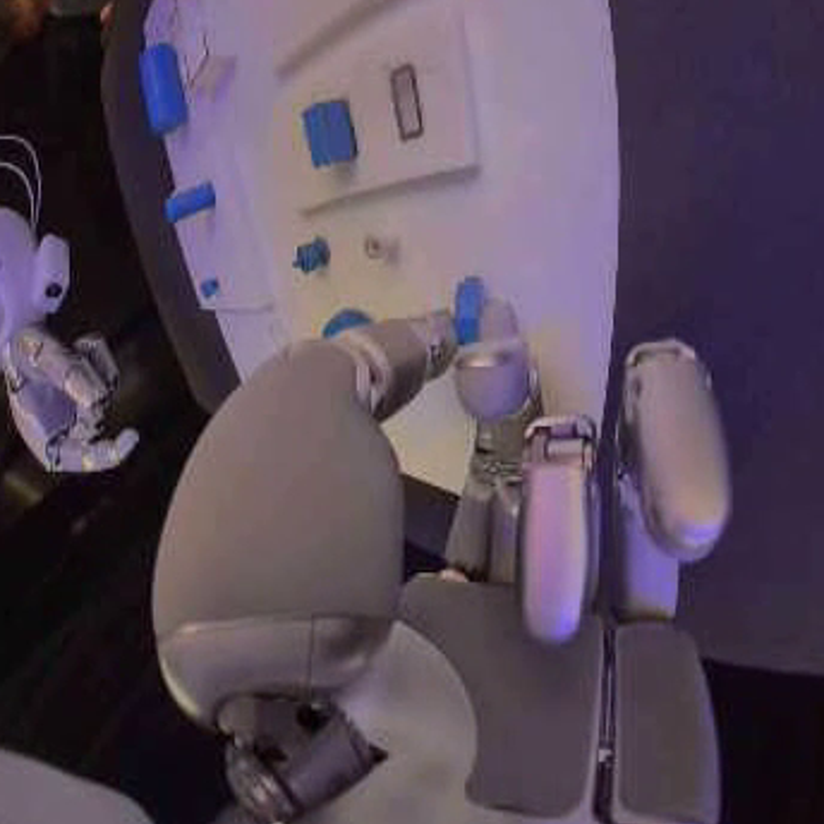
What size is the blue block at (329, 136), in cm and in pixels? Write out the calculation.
True size: about 2.3 cm
Opposite edges: (323, 101), (335, 163)
Size in pixels = sqrt((335 - 323)^2 + (163 - 101)^2) = 63 px
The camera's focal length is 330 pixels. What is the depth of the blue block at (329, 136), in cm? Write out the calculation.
Depth = focal length * true size / size in pixels = 330 * 2.3 / 63 = 12.0 cm
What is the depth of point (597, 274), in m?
0.110
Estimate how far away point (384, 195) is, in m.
0.143
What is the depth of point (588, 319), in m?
0.120
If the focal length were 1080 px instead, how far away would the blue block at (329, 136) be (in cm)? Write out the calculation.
Depth = focal length * true size / size in pixels = 1080 * 2.3 / 63 = 39.4 cm
